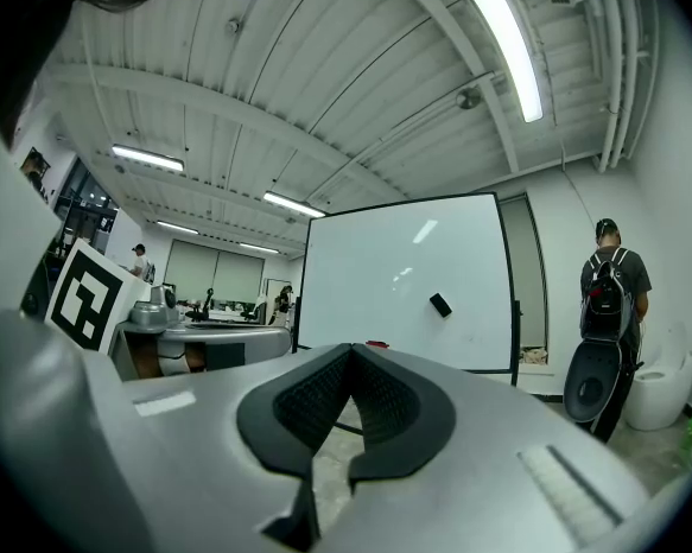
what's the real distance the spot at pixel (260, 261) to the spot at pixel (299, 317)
4.53 m

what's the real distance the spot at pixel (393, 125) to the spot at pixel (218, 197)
2.83 m

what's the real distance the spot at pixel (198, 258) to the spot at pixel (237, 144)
3.85 m

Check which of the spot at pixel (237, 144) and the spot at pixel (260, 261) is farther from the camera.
The spot at pixel (260, 261)

